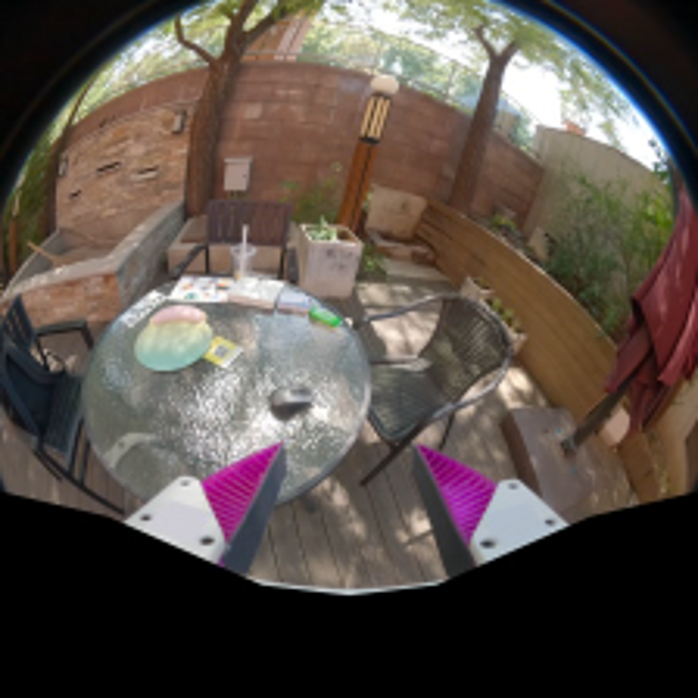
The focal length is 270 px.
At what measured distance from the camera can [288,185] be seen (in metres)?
3.03

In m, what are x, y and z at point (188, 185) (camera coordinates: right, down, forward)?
(-1.924, -1.945, 2.376)

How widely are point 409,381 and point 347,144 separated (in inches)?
128.19

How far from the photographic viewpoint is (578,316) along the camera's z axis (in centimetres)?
162.5

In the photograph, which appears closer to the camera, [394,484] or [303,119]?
[394,484]

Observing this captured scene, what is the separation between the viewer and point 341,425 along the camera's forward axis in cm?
55.3

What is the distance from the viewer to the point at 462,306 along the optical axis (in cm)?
112.3

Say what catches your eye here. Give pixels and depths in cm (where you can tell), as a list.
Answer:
- wooden bench (549, 319): 192.2 cm
- round glass table (313, 369)
- white planter (328, 263): 203.7 cm
- brick wall (297, 132): 255.8 cm

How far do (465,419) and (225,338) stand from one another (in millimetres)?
1532

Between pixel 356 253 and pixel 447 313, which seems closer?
pixel 447 313

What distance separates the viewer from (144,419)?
0.43 m

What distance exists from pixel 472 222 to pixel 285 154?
96.82 inches

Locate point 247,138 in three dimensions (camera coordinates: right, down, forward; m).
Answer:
(-1.262, -2.599, 2.429)

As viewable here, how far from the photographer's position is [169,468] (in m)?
0.38

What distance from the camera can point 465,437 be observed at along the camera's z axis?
1.50m

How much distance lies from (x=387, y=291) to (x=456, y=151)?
280.1cm

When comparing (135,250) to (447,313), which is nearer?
(447,313)

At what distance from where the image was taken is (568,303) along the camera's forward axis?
1.71m
